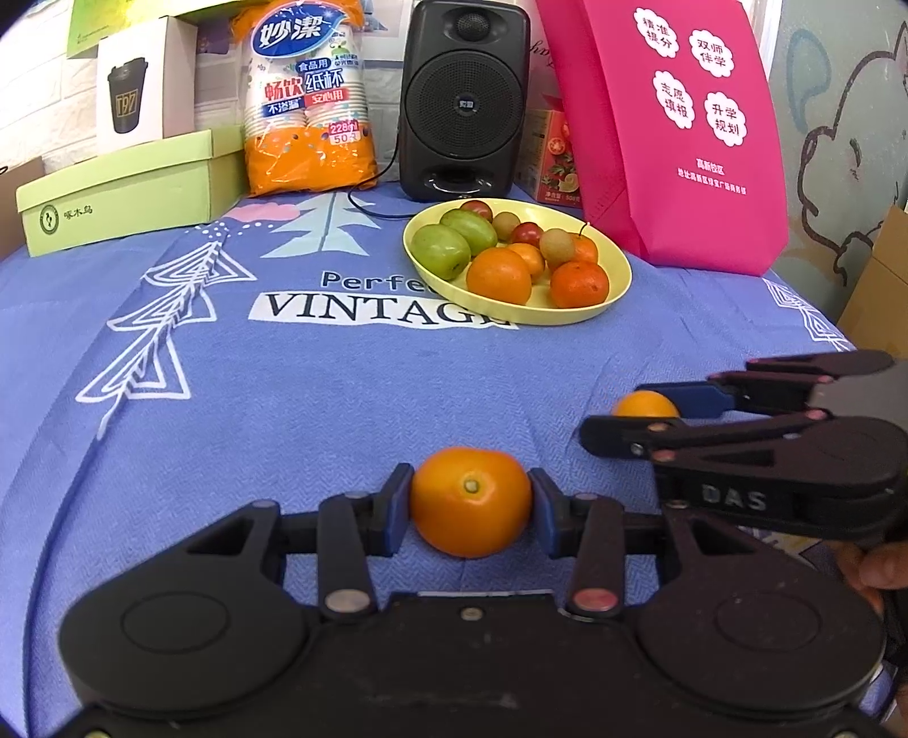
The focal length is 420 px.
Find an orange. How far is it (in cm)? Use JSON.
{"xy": [471, 503], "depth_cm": 12.3}
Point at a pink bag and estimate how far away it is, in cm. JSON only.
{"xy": [681, 142], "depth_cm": 35.8}
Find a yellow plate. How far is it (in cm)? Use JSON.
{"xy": [568, 318], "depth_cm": 27.1}
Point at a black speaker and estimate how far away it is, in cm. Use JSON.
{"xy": [463, 103], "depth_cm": 35.7}
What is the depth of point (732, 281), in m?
0.392
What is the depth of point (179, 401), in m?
0.178
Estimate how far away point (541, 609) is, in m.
0.057
